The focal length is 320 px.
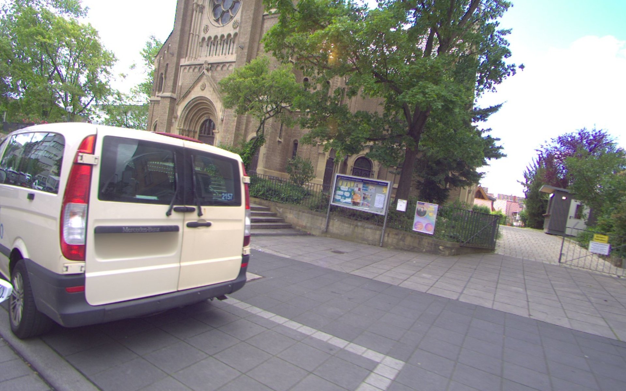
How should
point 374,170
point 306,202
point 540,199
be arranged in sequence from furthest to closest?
1. point 540,199
2. point 374,170
3. point 306,202

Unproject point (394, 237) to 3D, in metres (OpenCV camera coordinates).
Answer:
(2.53, 1.01, 10.13)

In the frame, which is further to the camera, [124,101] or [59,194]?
[124,101]

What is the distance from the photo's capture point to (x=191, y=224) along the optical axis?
292 centimetres

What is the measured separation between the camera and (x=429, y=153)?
67.6 ft

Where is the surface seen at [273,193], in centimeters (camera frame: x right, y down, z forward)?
(-168, -45, 1327)

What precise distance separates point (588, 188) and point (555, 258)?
729 cm

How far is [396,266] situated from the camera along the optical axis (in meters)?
7.52

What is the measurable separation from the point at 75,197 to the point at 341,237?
9242 millimetres

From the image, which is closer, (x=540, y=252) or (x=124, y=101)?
(x=540, y=252)

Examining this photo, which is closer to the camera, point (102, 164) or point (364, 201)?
point (102, 164)

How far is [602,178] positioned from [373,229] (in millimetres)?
10062

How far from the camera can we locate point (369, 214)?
11.6 metres

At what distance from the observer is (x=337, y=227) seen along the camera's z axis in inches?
441

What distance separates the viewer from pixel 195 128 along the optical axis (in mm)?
23144

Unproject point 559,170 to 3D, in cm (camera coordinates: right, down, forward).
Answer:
(1967, -258, 2585)

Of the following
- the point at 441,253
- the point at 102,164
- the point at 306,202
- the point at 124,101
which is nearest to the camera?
the point at 102,164

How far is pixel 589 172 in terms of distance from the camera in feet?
49.5

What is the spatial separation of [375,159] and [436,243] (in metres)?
3.01

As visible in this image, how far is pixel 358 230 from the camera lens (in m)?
10.8

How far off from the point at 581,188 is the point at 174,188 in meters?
19.0

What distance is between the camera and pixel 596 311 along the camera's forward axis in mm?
5523

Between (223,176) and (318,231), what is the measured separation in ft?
27.5
